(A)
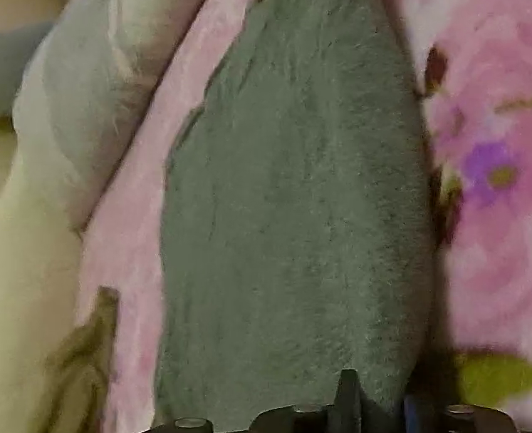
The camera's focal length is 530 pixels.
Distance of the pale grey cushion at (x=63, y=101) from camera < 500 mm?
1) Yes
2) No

2

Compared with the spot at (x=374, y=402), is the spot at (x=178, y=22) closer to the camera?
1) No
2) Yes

1

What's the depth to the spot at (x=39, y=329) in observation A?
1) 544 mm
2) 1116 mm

2

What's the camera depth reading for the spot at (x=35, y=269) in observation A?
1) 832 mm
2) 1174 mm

2

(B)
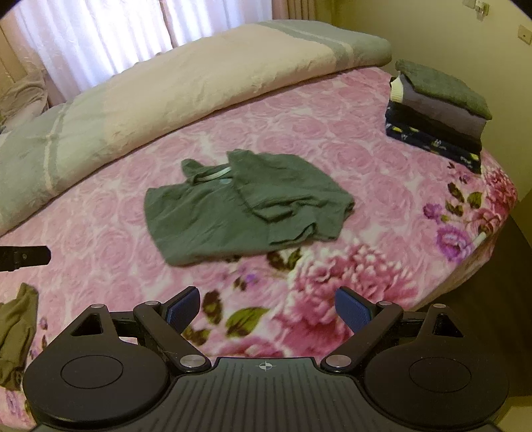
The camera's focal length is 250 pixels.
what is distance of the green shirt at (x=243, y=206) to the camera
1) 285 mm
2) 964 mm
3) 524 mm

3

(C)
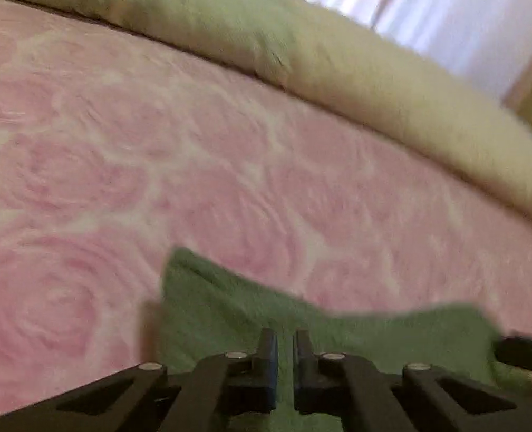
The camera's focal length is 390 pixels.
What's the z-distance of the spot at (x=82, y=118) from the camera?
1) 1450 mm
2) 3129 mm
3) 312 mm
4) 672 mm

3

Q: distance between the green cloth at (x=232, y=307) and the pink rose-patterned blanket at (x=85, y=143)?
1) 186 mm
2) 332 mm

1

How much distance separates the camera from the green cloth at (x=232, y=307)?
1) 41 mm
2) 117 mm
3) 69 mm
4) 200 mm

4

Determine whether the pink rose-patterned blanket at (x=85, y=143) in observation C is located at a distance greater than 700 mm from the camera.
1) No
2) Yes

1

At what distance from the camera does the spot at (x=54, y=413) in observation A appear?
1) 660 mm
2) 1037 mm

1

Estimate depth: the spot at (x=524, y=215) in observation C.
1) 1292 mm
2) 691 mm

2

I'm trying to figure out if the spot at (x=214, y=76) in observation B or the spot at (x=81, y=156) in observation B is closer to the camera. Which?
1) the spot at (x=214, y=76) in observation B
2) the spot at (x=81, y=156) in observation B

2

